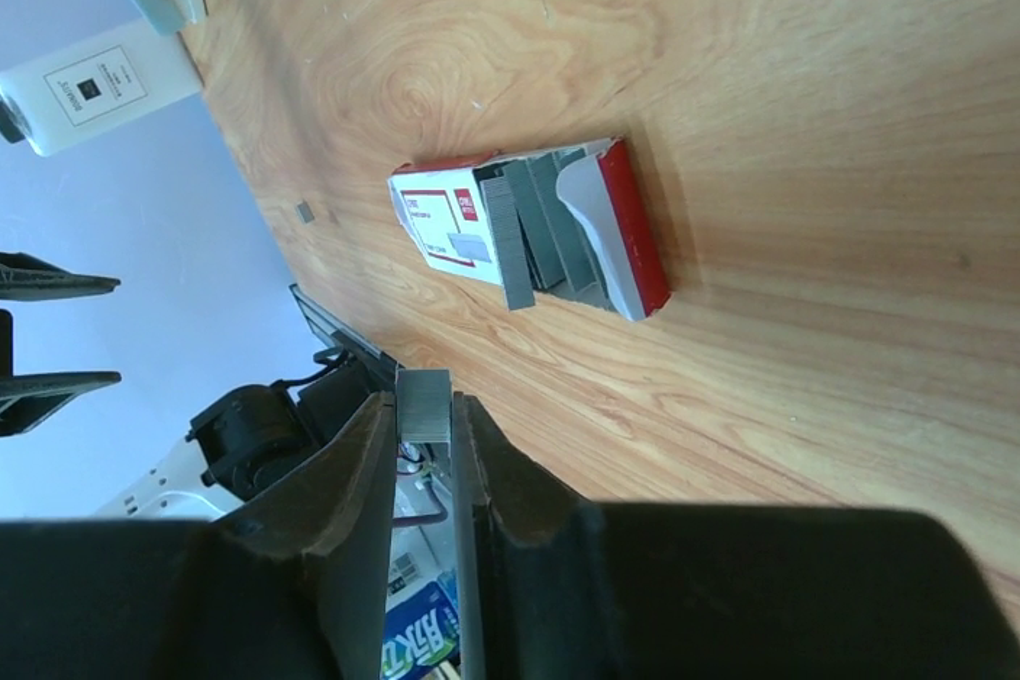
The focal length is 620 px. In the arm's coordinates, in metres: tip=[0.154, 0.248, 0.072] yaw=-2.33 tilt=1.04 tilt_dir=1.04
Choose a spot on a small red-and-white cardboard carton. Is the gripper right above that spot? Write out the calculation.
Small red-and-white cardboard carton: at (525, 219)
Where the gripper would land: (419, 392)
Offset right in the picture ≈ -0.025 m (measured parallel to the ground, though from here the point appears right of the landing spot)
Offset up in the picture ≈ 0.008 m
Picture right, in the arm's axes = (cos(yaw), sin(yaw)) = (cos(-2.33), sin(-2.33)) = (-0.688, -0.725)
Picture up, in the arm's axes = (-sin(yaw), cos(yaw)) = (0.725, -0.688)
Move = offset right × picture right + offset up × picture up = -0.025 × (-0.688, -0.725) + 0.008 × (0.725, -0.688) = (0.023, 0.013) m
Target = tip + move = (0.154, 0.248) + (0.023, 0.013) = (0.177, 0.261) m
Distance to move = √(0.023² + 0.013²) = 0.026 m
Lined up (within 0.02 m)? 0.026 ≥ 0.02, so no
